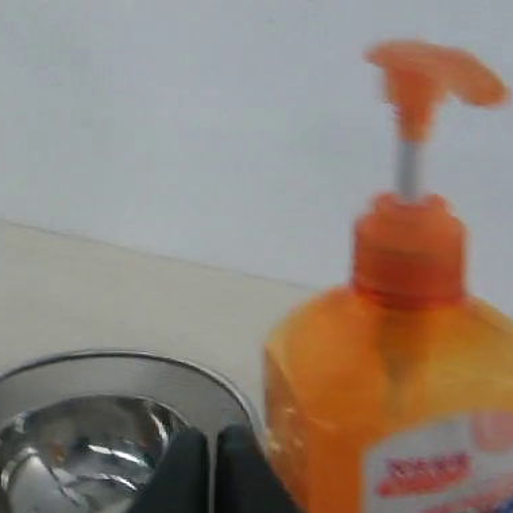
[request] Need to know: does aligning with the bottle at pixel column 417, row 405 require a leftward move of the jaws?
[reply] No
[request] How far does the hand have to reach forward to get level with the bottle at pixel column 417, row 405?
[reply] Close to 77 millimetres.
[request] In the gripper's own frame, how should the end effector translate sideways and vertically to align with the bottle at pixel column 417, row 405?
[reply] Shift 62 millimetres right and 31 millimetres down.
